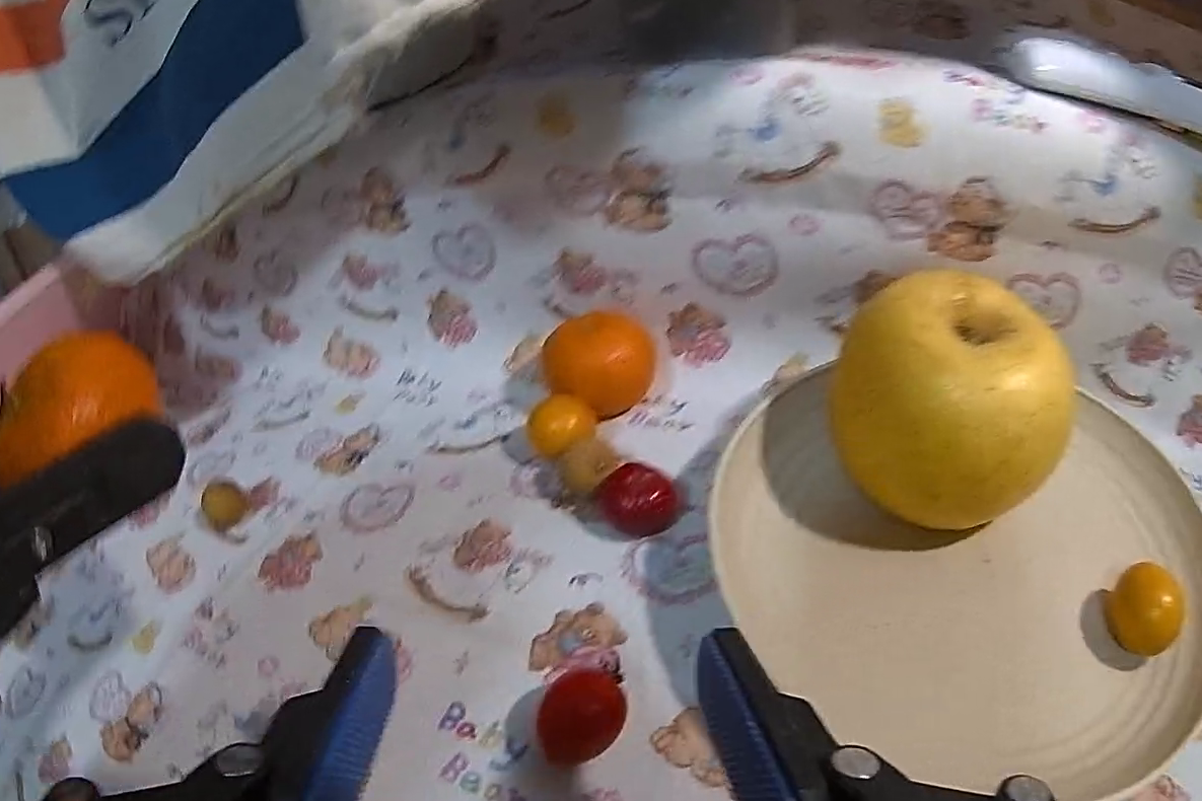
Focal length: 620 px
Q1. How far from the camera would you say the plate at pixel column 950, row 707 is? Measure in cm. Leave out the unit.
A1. 14

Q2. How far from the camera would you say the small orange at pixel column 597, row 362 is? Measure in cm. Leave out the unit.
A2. 26

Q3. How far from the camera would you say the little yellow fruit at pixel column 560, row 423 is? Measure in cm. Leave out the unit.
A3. 25

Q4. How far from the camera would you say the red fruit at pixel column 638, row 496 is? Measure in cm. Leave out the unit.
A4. 21

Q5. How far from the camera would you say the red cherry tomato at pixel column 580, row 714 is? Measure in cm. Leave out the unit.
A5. 16

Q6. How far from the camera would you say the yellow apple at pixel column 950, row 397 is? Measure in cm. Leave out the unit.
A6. 15

